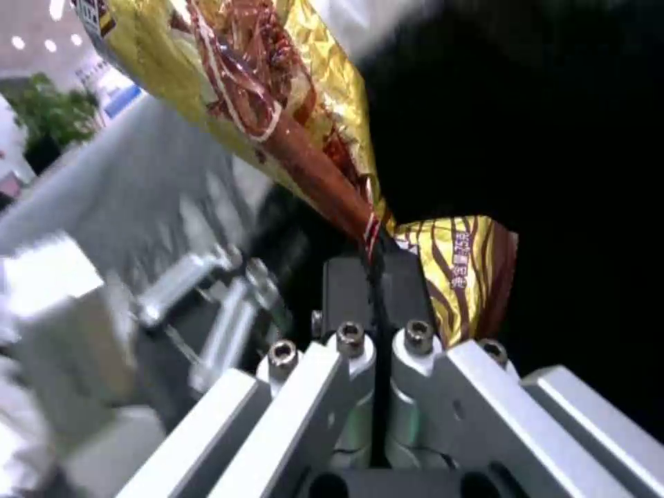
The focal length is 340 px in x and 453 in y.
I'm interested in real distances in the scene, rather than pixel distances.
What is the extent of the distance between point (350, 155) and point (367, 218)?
0.069 feet

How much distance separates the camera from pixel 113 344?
0.13 metres

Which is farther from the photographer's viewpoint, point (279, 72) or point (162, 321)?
point (162, 321)

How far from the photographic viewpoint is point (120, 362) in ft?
0.45

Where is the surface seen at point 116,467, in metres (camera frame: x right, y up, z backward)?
(-0.090, -0.068, -0.139)

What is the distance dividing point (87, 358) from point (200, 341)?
0.152 feet

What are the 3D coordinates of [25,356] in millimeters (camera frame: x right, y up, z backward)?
(-106, -27, -115)

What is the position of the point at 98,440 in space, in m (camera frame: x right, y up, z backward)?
(-0.095, -0.058, -0.136)

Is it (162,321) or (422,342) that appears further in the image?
(162,321)

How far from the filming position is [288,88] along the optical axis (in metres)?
0.13

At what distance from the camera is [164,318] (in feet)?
0.55

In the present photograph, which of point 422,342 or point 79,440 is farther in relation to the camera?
point 79,440

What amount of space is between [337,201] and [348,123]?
2.7 cm

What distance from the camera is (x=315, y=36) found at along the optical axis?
14.0 centimetres

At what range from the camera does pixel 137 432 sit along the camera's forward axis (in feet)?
0.47

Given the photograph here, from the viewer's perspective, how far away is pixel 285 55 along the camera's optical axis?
129mm

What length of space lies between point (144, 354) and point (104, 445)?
33 mm

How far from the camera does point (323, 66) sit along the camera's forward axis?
13.8cm

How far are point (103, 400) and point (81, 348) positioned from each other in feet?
0.07

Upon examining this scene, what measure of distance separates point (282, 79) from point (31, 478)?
0.14 m

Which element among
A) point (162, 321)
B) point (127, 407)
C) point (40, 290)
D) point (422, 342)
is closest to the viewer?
point (422, 342)

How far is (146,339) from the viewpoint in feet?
0.54

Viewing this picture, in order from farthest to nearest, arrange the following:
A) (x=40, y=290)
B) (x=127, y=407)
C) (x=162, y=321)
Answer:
(x=162, y=321)
(x=127, y=407)
(x=40, y=290)
